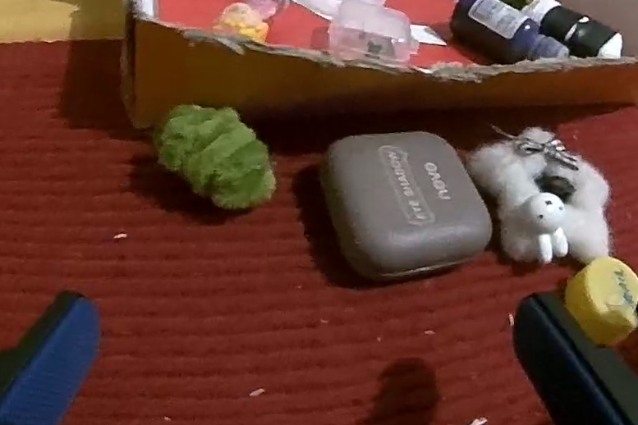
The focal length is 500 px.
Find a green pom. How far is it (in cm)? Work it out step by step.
Pixel: (201, 143)
Edges: (168, 114), (271, 195)
Apparent size = sqrt((271 - 168)**2 + (195 - 114)**2) = 131 px
Real size ~ 3.9 cm
Distance = focal length * real size / apparent size = 500 * 3.9 / 131 = 14.9 cm
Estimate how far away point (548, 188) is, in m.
0.169
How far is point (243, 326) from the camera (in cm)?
12.9
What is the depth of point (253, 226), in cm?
15.2
